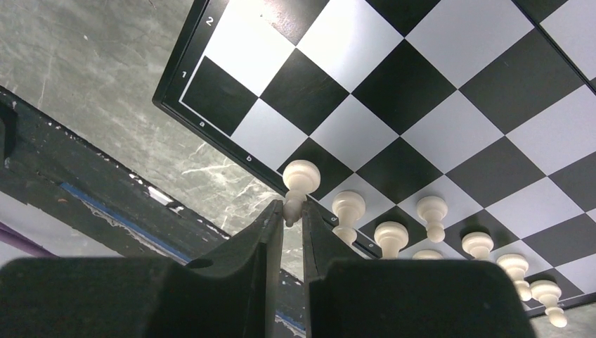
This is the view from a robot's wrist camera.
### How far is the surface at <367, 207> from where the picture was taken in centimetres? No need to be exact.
18 centimeters.

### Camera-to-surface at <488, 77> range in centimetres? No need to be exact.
12 centimeters.

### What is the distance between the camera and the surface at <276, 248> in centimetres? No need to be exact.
11 centimeters.

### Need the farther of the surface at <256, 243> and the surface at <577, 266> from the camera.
The surface at <577, 266>.

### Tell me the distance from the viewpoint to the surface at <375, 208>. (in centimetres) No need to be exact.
18 centimeters.

